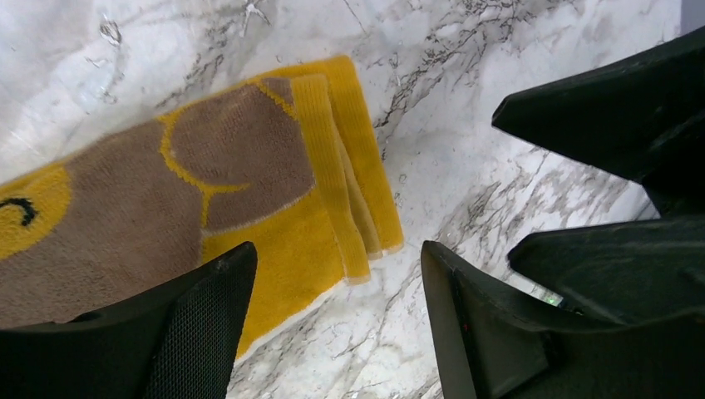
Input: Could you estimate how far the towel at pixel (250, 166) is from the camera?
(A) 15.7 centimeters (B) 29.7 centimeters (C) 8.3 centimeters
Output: (A) 15.7 centimeters
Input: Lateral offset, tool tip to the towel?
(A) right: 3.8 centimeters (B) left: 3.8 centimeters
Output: (B) left: 3.8 centimeters
